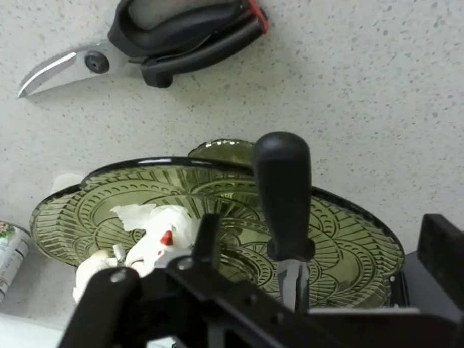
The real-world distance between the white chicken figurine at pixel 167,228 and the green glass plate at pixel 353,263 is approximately 15 centimeters.
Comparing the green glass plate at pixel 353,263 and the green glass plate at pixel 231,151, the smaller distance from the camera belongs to the green glass plate at pixel 353,263.
